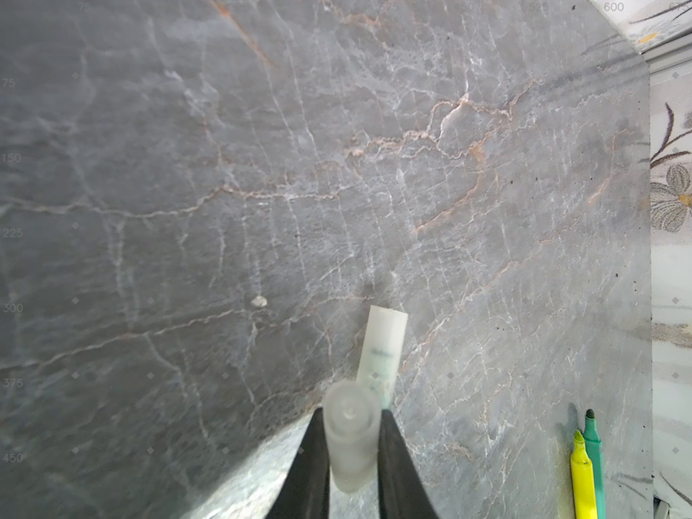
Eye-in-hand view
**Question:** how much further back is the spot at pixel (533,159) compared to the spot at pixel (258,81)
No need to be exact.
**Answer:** 107 millimetres.

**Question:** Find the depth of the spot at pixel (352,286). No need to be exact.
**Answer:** 116 millimetres.

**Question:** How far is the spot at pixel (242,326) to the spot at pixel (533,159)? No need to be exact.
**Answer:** 216 millimetres.

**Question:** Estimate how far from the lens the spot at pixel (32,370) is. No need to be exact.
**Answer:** 68 millimetres.

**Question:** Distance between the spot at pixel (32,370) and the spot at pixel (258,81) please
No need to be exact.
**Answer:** 91 millimetres.

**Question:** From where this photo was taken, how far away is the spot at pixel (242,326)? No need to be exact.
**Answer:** 93 millimetres.

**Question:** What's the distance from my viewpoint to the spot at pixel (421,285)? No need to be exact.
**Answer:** 138 millimetres.

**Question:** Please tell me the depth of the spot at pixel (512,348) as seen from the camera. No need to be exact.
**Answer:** 189 millimetres.

